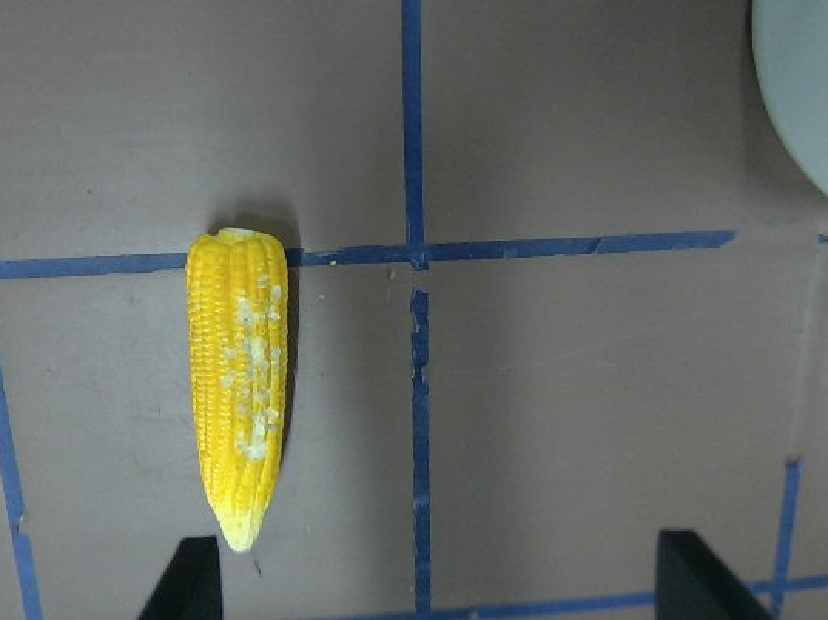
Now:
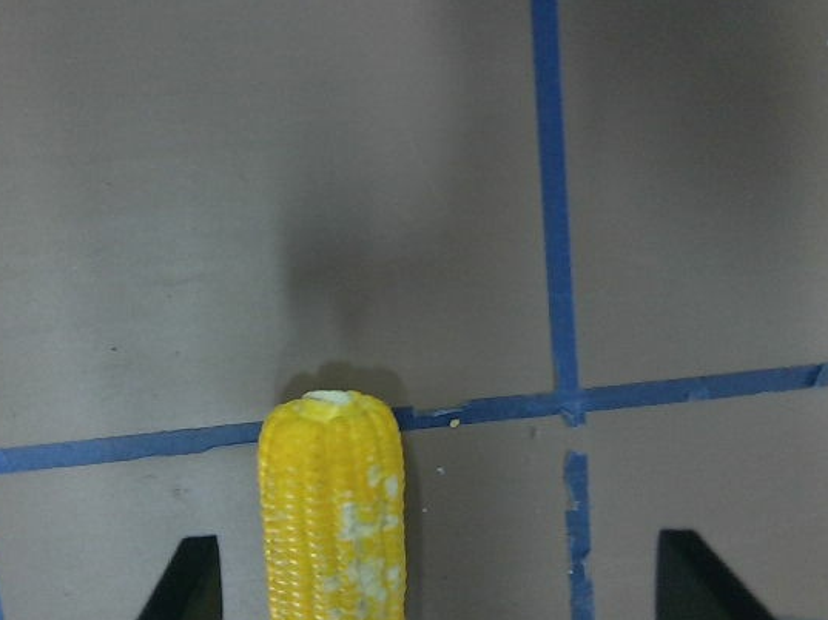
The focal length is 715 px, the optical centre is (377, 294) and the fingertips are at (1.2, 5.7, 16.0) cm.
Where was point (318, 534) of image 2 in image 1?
[222, 319]
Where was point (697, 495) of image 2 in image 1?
[506, 328]
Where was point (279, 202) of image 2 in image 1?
[213, 91]
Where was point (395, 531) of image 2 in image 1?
[277, 325]
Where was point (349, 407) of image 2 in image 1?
[249, 236]
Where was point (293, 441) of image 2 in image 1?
[208, 255]
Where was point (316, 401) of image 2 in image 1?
[228, 232]
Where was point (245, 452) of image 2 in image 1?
[181, 272]
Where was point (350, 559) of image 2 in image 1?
[243, 338]
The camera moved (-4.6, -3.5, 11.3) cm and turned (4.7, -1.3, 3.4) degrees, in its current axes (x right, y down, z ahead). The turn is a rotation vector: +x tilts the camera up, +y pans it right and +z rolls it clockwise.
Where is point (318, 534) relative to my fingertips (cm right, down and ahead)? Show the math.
In image 1: (222, 319)
Lens distortion: small
With the camera's turn undone = (222, 319) rotated by (-4.7, 1.3, -3.4) degrees = (241, 386)
Disparity in y = 386 - 534 = -148 px
Pixels from centre = 386 - 294 = 92 px
Depth = (focal length * move down - pixels from centre * move ahead) / disparity = (715 * (-3.5) - 92 * 11.3) / (-148) = (-2502.5 - 1039.6) / (-148) = -3542.1 / (-148) = 23.9 cm
Right of the camera = (x - centre x) * depth / focal length = (318 - 377) * 23.9 / 715 = -2.0 cm
Down from the camera = (y - centre y) * depth / focal length = (534 - 294) * 23.9 / 715 = 8.0 cm
Offset = (right, down, depth) - fingertips = (-2.0, 8.0, 23.9) - (1.2, 5.7, 16.0) = (-3.2, 2.3, 7.9) cm
Between the fingers? no
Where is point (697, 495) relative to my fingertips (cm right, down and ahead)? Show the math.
In image 1: (506, 328)
Lens distortion: small
With the camera's turn undone = (506, 328) rotated by (-4.7, 1.3, -3.4) degrees = (527, 379)
Disparity in x = 527 - 697 = -170 px
Pixels from centre = 527 - 377 = 150 px
Depth = (focal length * move right - pixels from centre * move ahead) / disparity = (715 * (-4.6) - 150 * 11.3) / (-170) = (-3289 - 1695) / (-170) = -4984 / (-170) = 29.3 cm
Right of the camera = (x - centre x) * depth / focal length = (697 - 377) * 29.3 / 715 = 13.1 cm
Down from the camera = (y - centre y) * depth / focal length = (495 - 294) * 29.3 / 715 = 8.2 cm
Offset = (right, down, depth) - fingertips = (13.1, 8.2, 29.3) - (1.2, 5.7, 16.0) = (11.9, 2.5, 13.3) cm
Between the fingers? no
